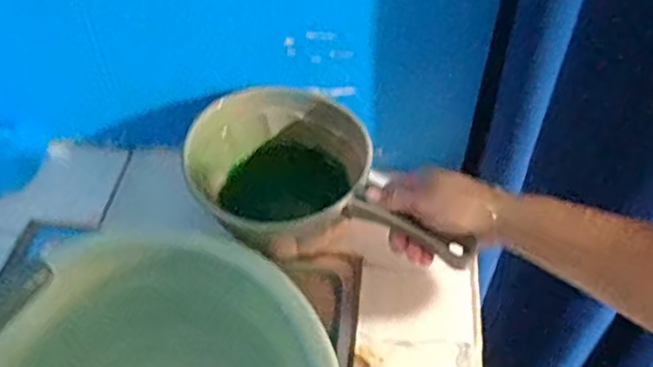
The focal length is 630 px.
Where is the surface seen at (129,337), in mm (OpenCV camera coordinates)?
(-201, 158, 640)

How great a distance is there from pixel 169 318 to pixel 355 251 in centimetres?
20.9

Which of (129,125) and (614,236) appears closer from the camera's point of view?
(614,236)

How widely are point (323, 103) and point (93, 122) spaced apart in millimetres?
289

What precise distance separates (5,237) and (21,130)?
0.130 metres

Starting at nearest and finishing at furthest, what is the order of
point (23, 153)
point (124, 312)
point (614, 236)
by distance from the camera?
point (614, 236) → point (124, 312) → point (23, 153)

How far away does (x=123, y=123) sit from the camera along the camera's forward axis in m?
0.749

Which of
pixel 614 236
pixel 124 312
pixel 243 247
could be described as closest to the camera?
pixel 614 236

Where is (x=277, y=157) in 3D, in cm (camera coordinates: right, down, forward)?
(-5.6, -2.9, 71.7)

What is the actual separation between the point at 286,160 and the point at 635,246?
38.3cm

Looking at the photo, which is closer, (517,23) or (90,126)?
(517,23)

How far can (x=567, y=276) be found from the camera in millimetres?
484

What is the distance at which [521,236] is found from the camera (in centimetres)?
49.7

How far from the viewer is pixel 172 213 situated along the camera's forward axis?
2.487 ft

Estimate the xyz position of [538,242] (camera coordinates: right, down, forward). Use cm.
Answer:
(16.5, 4.6, 49.0)

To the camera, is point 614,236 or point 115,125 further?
point 115,125

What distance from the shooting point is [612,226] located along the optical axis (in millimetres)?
460

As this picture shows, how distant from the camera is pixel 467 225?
516 mm

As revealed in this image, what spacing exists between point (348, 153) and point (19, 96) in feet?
1.269

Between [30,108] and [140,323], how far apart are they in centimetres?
28.8

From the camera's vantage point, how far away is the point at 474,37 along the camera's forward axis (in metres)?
0.604

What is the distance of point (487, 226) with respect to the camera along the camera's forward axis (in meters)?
0.509

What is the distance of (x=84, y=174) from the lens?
747mm
